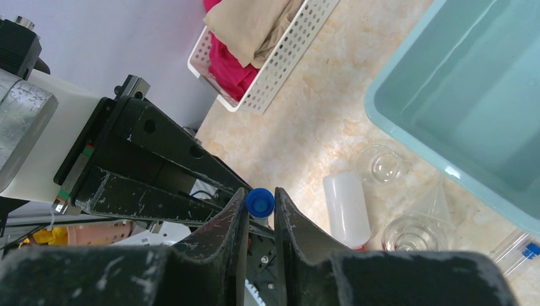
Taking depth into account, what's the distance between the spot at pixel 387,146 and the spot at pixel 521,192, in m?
0.167
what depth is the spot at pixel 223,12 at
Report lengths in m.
0.495
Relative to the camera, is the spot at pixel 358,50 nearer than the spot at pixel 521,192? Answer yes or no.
no
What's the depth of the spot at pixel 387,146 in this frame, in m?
0.429
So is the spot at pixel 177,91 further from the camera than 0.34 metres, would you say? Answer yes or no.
yes
